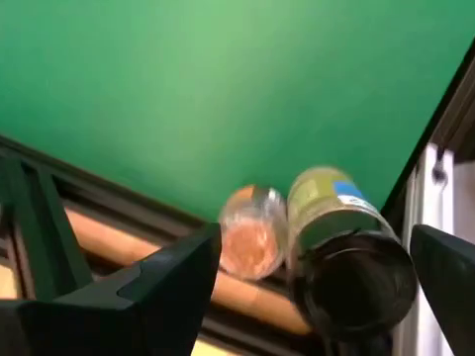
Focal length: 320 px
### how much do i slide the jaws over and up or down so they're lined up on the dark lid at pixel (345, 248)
0.014m to the right, 0.005m down

